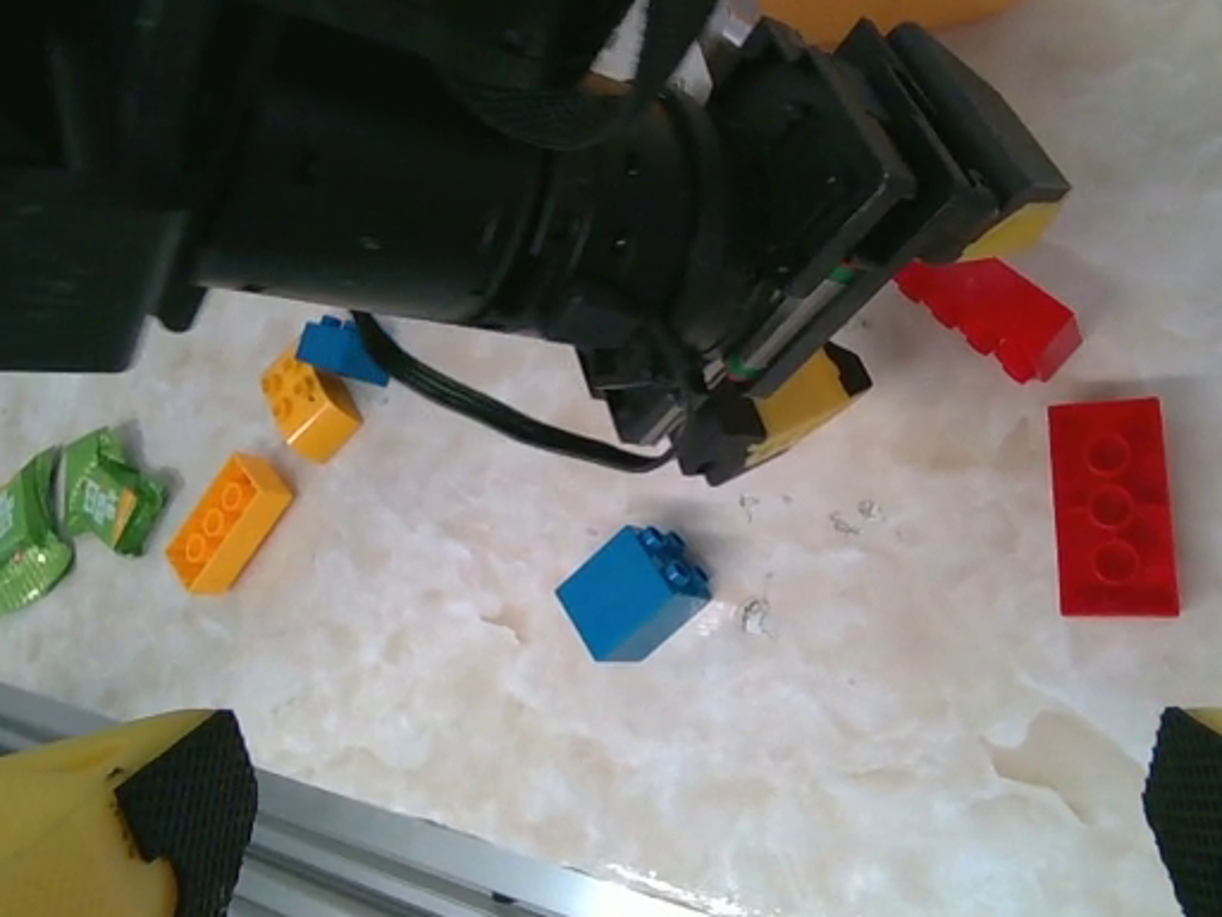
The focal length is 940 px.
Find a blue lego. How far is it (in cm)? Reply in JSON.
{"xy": [636, 593], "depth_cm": 32.8}
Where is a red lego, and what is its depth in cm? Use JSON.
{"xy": [1113, 512], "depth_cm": 27.5}
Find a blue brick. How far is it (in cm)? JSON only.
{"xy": [332, 342], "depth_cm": 42.9}
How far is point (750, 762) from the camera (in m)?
0.33
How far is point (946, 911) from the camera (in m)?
0.29
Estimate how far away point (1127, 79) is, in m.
0.33
